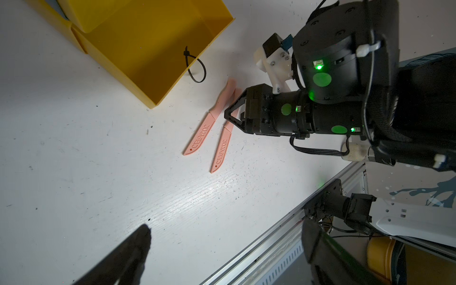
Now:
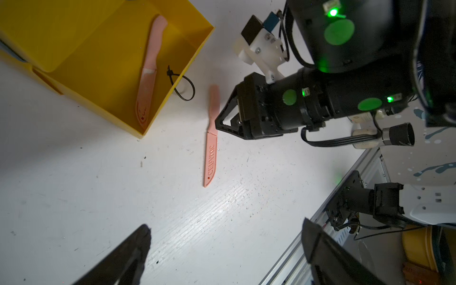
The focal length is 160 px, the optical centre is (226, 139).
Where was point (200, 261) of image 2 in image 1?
[186, 227]
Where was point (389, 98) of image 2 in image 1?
moved
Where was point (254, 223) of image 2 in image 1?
[238, 205]
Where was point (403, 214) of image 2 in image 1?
[370, 223]
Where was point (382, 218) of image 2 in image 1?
[350, 223]
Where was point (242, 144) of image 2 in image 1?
[240, 134]
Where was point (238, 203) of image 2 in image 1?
[227, 184]
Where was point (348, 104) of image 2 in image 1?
moved
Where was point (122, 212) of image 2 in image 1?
[125, 170]
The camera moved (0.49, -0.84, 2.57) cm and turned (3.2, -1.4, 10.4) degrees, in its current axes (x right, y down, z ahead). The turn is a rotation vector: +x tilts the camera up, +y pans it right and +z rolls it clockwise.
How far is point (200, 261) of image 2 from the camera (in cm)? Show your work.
Match in image 1: (186, 227)
Lens distortion: small, but non-square pixels can throw off triangulation
Depth ≈ 25.7 cm
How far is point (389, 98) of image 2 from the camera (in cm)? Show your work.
Match in image 1: it moved, so can't triangulate
Depth ≈ 11.7 cm
